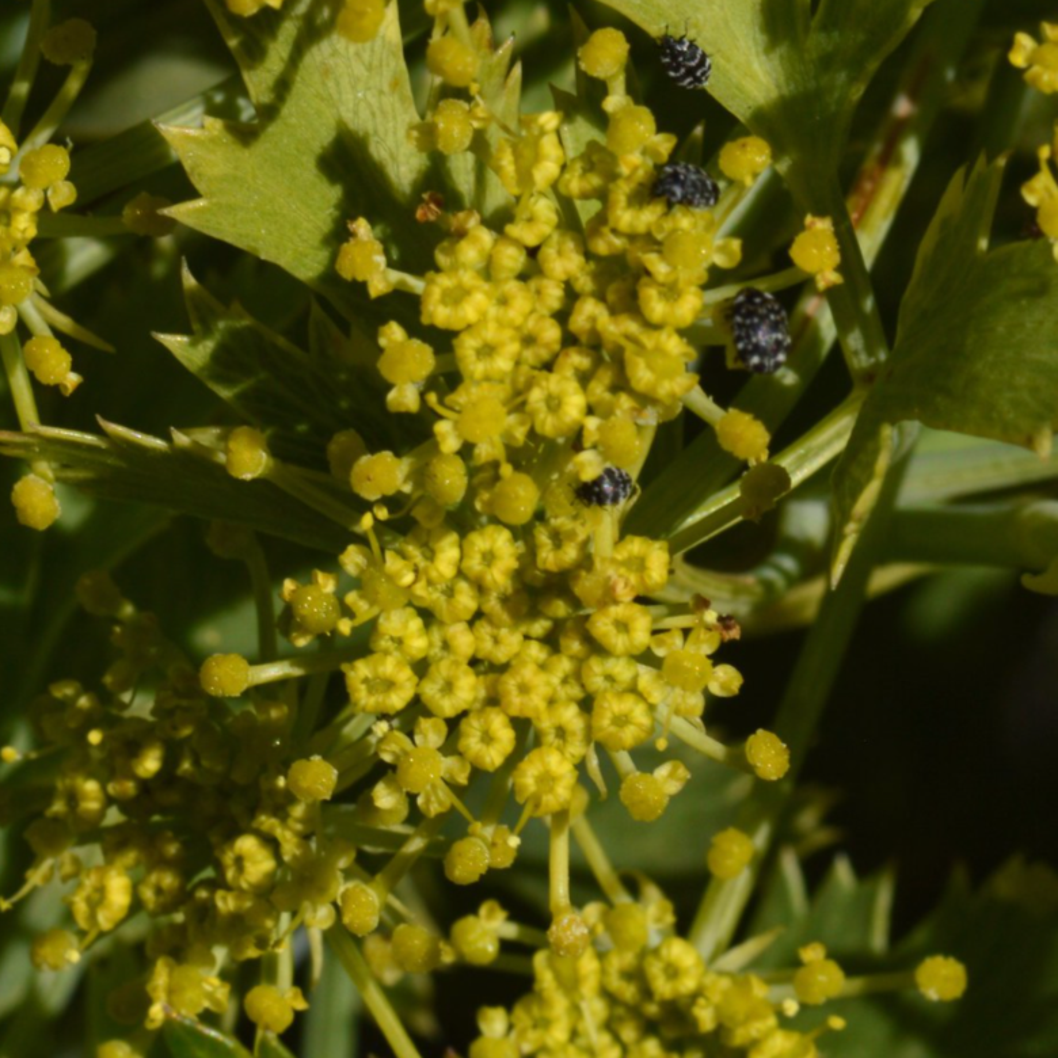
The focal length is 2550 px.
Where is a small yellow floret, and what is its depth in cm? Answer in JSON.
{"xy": [818, 251], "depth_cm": 8.0}
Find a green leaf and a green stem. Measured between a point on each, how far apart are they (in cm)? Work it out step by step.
Green leaf: at (282, 379), depth ≈ 8.5 cm
Green stem: at (800, 715), depth ≈ 9.6 cm
Offset across the image ≈ 2.2 cm
Depth offset = 9.6 - 8.5 = 1.1 cm
Total distance = √(offset across the image² + depth offset²) = √(2.2² + 1.1²) = 2.5 cm
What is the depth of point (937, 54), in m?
0.095
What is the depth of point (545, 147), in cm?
7.9
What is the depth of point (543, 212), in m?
0.079
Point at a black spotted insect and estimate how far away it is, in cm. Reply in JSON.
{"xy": [760, 330], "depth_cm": 7.8}
